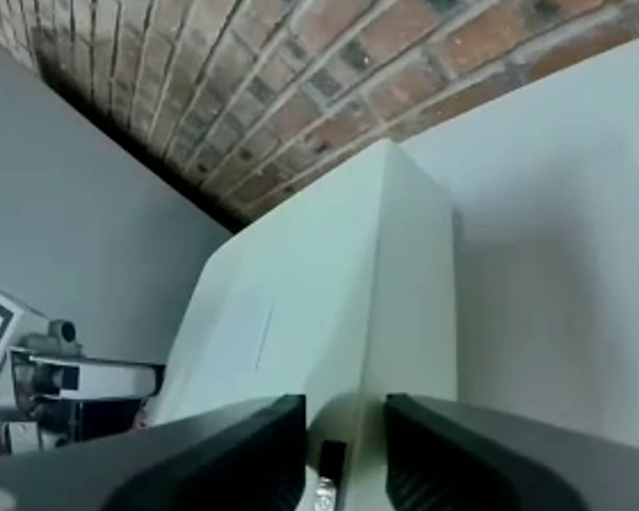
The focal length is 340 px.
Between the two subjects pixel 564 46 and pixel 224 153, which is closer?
pixel 564 46

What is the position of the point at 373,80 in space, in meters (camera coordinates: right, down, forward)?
(0.062, -0.207, 0.376)

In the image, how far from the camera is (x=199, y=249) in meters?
0.813

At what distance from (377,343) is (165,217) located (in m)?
0.764

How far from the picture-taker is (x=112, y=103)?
71.9 cm

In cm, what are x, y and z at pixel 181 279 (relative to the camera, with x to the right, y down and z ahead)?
(-32.0, 5.8, 78.1)

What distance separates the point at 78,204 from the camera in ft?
2.199

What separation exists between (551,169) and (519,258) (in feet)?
0.239

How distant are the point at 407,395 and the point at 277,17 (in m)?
0.415

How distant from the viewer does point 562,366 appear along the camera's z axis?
0.154 m

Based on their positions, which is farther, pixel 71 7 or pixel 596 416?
pixel 71 7

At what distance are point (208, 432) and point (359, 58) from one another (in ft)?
1.285

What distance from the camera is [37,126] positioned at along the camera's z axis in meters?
0.625

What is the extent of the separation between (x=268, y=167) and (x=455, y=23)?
44.8 centimetres

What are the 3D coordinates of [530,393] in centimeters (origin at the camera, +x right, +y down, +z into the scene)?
(11.1, 7.6, 16.1)

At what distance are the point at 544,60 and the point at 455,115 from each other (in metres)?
0.120

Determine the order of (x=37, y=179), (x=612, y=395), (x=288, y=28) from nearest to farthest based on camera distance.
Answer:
1. (x=612, y=395)
2. (x=288, y=28)
3. (x=37, y=179)

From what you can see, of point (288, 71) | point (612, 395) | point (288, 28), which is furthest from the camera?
point (288, 71)

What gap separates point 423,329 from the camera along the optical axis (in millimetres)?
140

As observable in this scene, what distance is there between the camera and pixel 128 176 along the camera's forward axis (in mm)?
736

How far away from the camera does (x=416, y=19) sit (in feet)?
0.940

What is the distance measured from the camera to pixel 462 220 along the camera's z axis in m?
0.266

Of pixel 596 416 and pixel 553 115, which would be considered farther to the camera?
pixel 553 115
